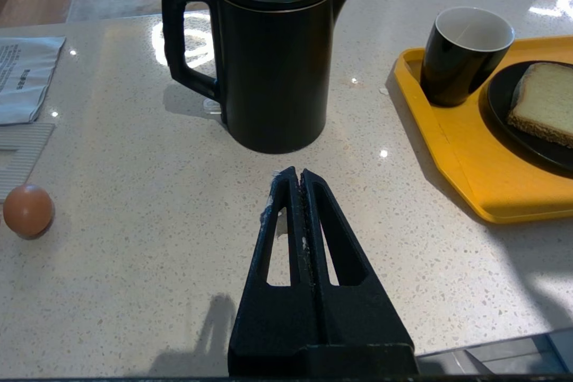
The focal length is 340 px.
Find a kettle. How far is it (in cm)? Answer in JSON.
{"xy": [272, 33], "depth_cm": 29.7}
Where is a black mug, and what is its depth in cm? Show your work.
Pixel: (465, 51)
Edge pixels: (429, 37), (490, 74)
Span in the image = sqrt((490 - 429)^2 + (74 - 37)^2) = 71 px
Real span: about 8.5 cm
Distance = focal length * real span / span in the image = 340 * 8.5 / 71 = 40.7 cm
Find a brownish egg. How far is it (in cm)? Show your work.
Pixel: (26, 207)
Edge pixels: (10, 192), (46, 227)
Span in the image = sqrt((46 - 10)^2 + (227 - 192)^2) = 50 px
Real span: about 5.0 cm
Distance = focal length * real span / span in the image = 340 * 5.0 / 50 = 34.0 cm
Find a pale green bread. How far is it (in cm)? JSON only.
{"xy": [557, 113], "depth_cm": 42.6}
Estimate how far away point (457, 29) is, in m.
0.43
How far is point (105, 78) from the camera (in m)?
0.50
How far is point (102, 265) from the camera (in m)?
0.35
